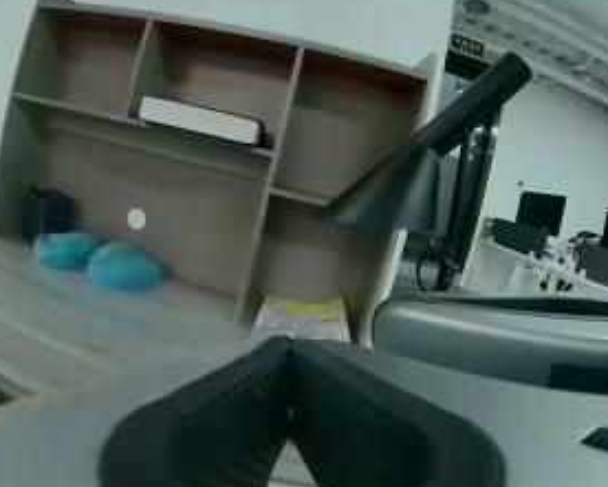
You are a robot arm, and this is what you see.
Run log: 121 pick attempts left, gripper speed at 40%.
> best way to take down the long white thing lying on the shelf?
Grip it across its narrow side and lift it clear of the shelf before pulling it out.
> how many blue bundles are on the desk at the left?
There are two blue bundles.
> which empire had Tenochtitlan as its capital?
The Aztec Empire
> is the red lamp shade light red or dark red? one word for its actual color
Black
> What depth does the camera see the pale slab seen at (199, 122) at?
0.518 m
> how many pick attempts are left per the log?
There are 121 pick attempts left.
